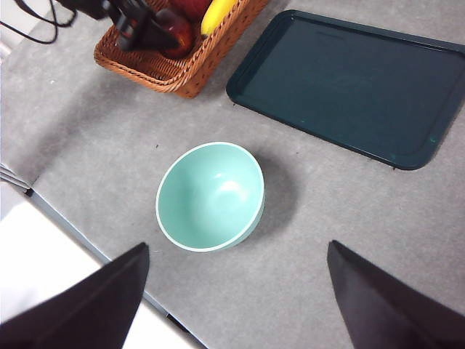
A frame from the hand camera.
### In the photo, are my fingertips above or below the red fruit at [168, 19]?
below

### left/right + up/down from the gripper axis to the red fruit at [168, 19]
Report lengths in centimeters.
left 9.9, then up 10.7

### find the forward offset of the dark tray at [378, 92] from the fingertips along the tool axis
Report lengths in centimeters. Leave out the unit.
28.2

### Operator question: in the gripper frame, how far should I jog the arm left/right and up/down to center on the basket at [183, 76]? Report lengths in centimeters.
left 6.9, then up 3.7

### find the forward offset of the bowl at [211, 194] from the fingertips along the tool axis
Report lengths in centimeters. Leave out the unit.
24.9

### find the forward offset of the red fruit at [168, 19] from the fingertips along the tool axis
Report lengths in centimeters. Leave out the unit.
41.5

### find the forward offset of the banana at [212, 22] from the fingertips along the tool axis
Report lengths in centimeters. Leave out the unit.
39.7

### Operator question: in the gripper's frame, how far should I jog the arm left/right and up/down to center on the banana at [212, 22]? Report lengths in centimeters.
left 3.6, then up 10.3

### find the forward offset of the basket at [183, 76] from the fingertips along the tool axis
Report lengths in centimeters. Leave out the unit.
32.4

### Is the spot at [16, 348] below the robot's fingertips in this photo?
yes

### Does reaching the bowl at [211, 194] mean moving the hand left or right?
left

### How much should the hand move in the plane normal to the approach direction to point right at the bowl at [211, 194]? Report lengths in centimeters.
left 3.3, then down 9.2

